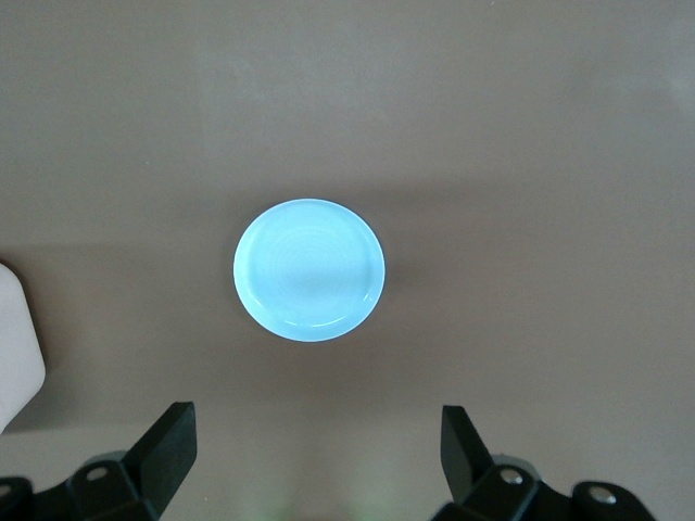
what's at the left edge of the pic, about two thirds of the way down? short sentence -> It's a white object with rounded corners, partly cut off by the frame.
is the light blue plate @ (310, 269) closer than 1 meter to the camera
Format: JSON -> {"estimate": true}
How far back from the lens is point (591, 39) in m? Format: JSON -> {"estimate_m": 0.47}
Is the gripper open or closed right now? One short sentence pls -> The gripper is open, with its two jaws spread well apart.
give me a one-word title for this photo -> Plate
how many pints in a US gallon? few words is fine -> 8 US pints
